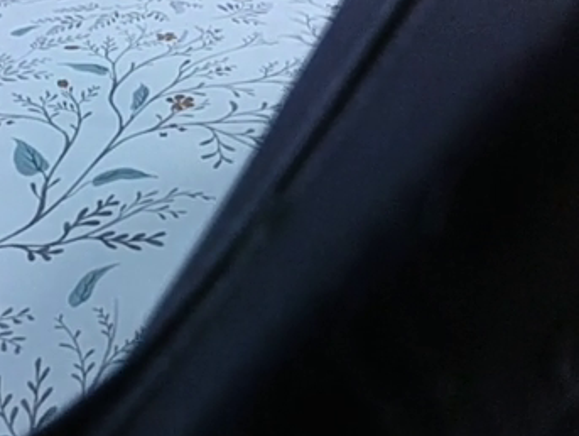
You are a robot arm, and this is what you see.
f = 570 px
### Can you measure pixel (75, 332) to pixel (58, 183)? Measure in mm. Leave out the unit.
81

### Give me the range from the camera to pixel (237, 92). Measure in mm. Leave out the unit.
316

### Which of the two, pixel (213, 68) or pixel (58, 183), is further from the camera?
pixel (213, 68)

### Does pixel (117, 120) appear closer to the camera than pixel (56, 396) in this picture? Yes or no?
no

